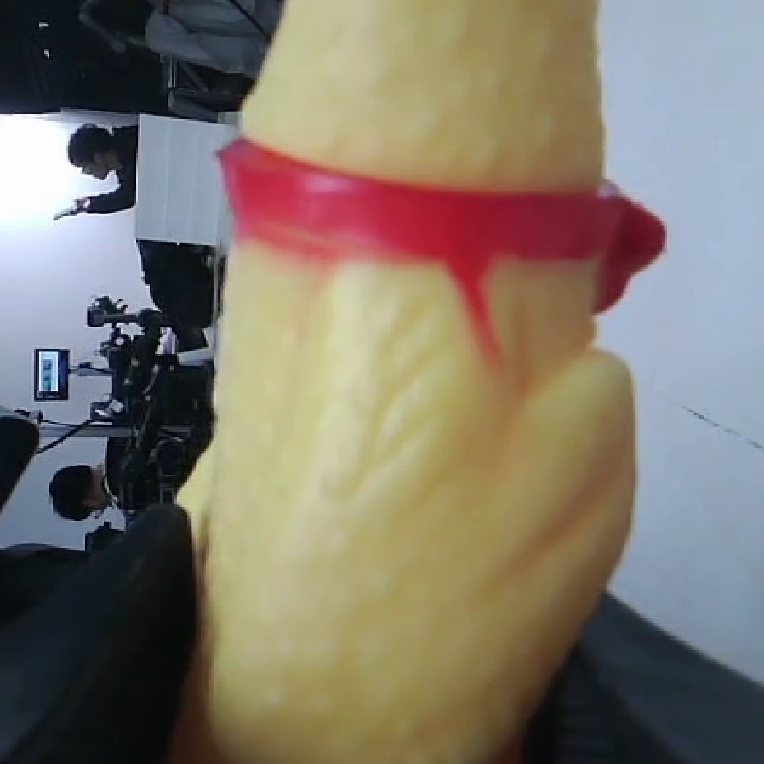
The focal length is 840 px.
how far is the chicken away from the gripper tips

About 2.1 inches

